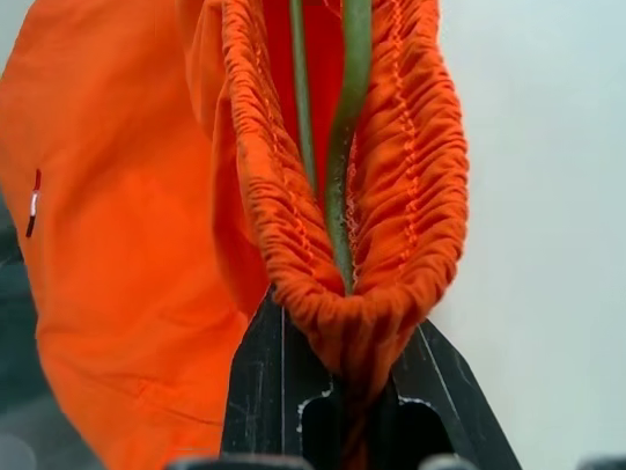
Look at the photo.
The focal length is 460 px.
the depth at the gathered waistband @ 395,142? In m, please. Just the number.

0.07

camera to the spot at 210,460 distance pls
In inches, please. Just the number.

2

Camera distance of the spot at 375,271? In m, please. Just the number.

0.07

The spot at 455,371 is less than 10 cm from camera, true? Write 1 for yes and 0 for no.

1

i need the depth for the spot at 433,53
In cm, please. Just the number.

8

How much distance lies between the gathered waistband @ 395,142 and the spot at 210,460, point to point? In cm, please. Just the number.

5

